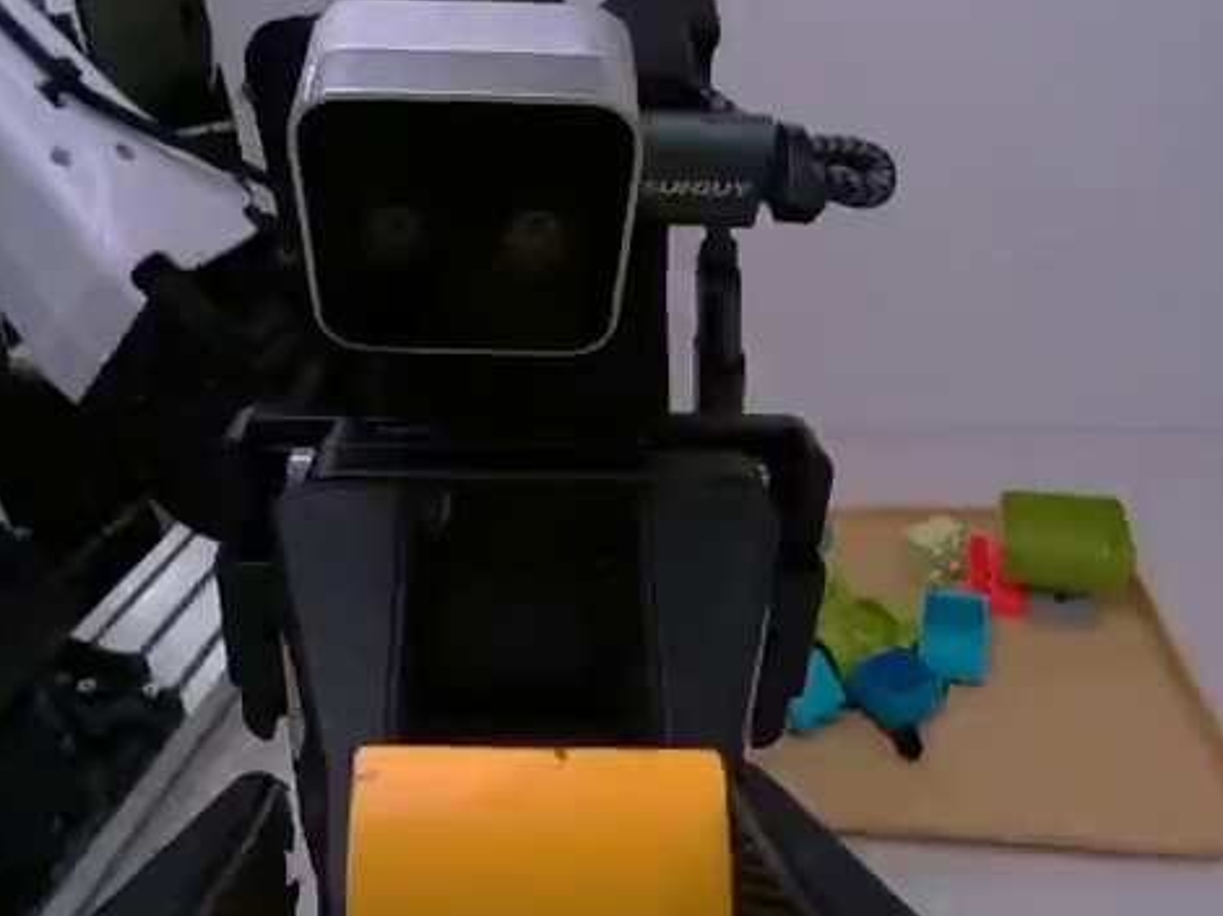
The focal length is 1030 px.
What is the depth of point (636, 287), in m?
0.15
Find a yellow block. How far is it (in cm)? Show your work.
Pixel: (539, 904)
Edge pixels: (349, 904), (729, 904)
Span in pixels = 729 - 349 = 380 px
Real span ≈ 3.0 cm
Distance = focal length × real span / span in pixels = 1030 × 3.0 / 380 = 8.1 cm
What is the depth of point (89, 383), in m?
0.26
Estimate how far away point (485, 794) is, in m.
0.09
